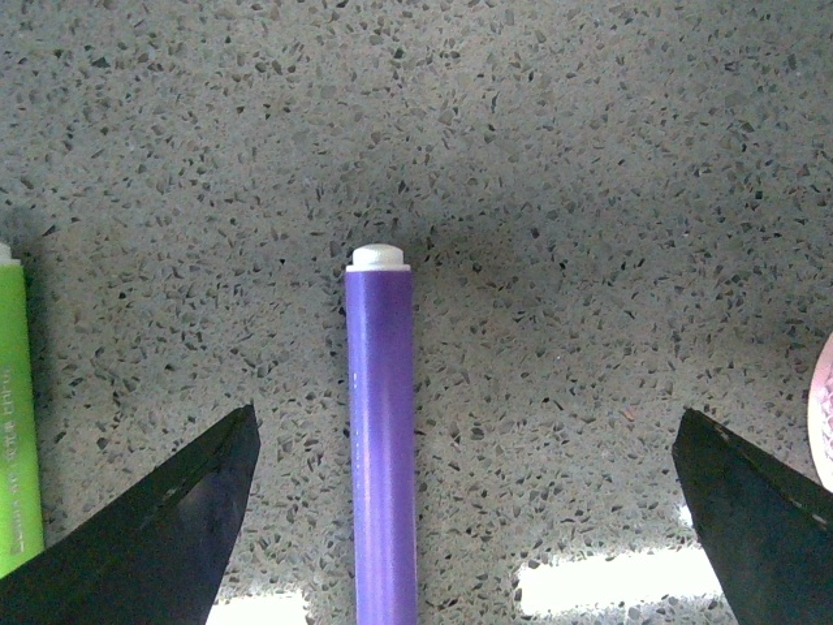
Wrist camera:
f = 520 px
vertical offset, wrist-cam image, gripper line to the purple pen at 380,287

15mm up.

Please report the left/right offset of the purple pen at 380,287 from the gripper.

17mm left.

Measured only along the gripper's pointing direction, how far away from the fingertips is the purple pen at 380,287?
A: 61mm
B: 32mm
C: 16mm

B

